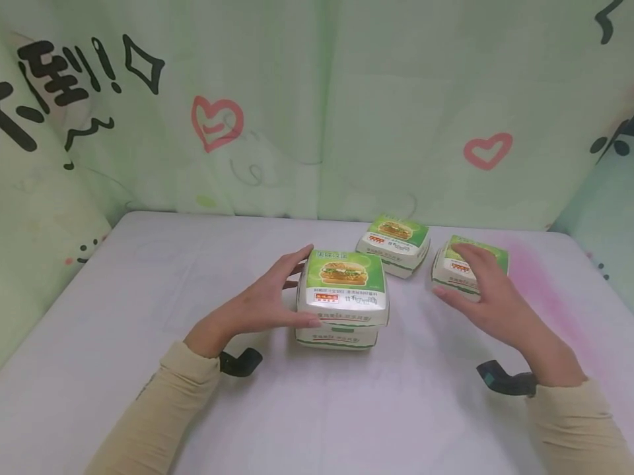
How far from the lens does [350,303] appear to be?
1.311ft

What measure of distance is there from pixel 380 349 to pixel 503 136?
0.46 meters

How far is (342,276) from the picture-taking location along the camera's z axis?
0.43 m

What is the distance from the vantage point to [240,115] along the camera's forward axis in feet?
1.91

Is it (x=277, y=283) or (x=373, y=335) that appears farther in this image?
(x=373, y=335)

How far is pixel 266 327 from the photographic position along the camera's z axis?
15.38 inches

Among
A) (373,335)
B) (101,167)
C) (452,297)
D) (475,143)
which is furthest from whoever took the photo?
(101,167)

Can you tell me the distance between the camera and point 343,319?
403 mm

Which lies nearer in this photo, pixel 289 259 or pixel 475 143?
pixel 289 259

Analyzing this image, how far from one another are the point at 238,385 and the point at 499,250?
485 mm

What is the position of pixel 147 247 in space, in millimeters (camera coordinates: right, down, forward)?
(-339, 22, 644)

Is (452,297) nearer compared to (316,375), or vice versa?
(452,297)

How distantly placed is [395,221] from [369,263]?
209mm

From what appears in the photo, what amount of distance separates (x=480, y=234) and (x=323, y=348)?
0.47 metres

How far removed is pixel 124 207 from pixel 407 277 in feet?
2.11

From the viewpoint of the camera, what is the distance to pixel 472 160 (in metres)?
0.61

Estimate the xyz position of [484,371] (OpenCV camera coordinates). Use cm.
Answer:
(20.3, 18.1, 39.2)

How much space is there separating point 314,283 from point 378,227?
0.24 metres

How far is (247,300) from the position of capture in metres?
0.41

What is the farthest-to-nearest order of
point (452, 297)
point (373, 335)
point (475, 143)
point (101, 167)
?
point (101, 167)
point (475, 143)
point (373, 335)
point (452, 297)

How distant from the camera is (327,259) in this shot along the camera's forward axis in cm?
45.1

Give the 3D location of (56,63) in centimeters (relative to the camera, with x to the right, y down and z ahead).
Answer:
(-41.9, -31.1, 51.7)

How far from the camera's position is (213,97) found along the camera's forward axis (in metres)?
0.56
